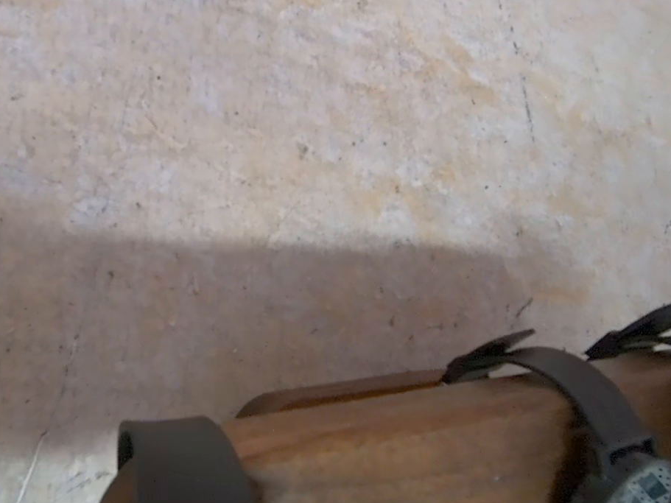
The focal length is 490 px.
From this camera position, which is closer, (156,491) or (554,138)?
(156,491)

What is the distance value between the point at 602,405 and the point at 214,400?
12.3 centimetres

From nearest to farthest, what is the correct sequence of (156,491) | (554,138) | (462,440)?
(156,491) → (462,440) → (554,138)

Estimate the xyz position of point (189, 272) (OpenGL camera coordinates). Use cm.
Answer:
(-5.9, -0.8, -19.4)

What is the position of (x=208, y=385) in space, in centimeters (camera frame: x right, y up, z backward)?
(-5.0, -5.0, -18.7)

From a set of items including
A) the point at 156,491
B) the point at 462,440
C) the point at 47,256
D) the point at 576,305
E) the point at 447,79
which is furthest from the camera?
the point at 576,305

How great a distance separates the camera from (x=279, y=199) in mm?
229

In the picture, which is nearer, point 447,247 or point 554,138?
point 447,247

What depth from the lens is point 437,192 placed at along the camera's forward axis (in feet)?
0.950

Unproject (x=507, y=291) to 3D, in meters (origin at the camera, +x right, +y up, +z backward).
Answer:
(0.087, -0.022, -0.304)

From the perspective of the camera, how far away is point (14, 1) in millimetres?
175

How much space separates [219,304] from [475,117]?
194 millimetres

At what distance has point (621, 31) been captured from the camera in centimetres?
43.8

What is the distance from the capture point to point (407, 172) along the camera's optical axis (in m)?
0.280

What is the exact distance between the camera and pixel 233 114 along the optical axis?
8.83 inches

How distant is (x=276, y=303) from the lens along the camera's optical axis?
0.215m

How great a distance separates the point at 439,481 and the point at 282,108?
0.552ft

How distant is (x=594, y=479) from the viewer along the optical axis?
15.7 centimetres

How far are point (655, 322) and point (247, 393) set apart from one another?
6.43 inches

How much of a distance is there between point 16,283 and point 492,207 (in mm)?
251

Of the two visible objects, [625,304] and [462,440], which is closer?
[462,440]

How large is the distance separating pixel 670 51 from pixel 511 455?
16.73 inches

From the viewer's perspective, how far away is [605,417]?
0.164 metres
